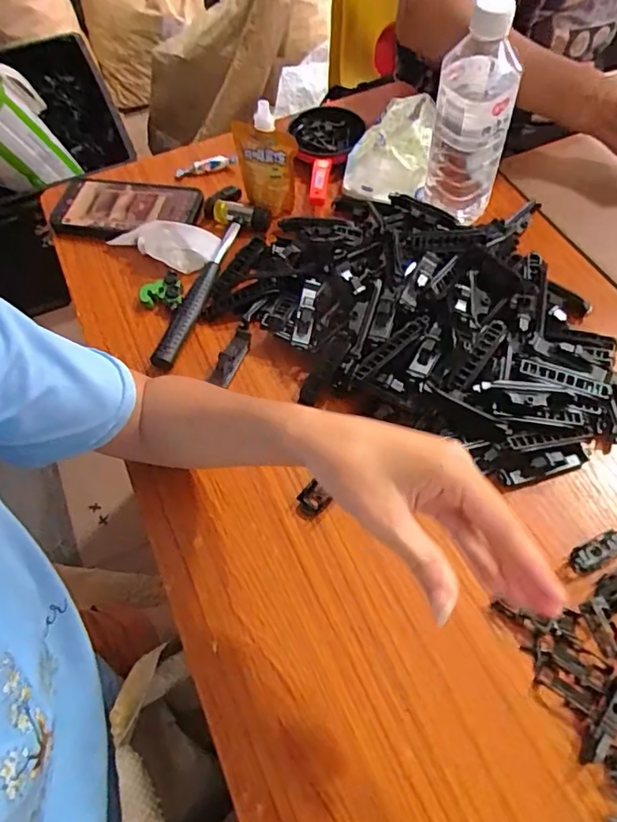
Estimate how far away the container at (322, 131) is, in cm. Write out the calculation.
Opposite edges: (288, 129), (366, 129)
Real size ≈ 9.4 cm
Apparent size = 366 − 288 = 78 px
Focal length ≈ 560 px
Distance from the camera = focal length × real size / apparent size = 560 × 9.4 / 78 = 67.5 cm
